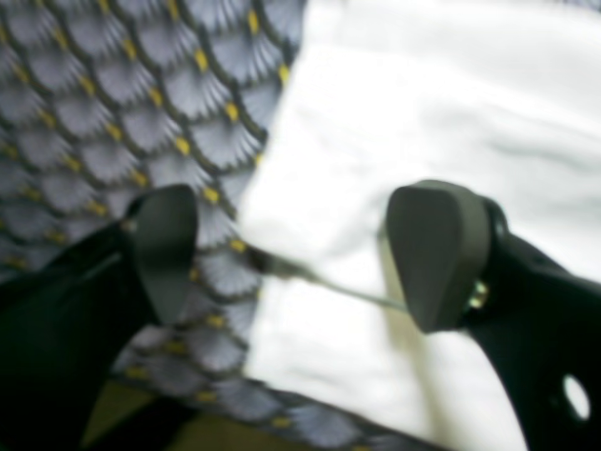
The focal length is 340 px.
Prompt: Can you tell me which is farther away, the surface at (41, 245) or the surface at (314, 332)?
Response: the surface at (41, 245)

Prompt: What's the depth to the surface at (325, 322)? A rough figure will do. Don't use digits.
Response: fifteen centimetres

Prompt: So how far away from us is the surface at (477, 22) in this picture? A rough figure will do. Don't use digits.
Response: thirteen centimetres

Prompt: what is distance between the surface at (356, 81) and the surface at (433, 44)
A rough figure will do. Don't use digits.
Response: three centimetres

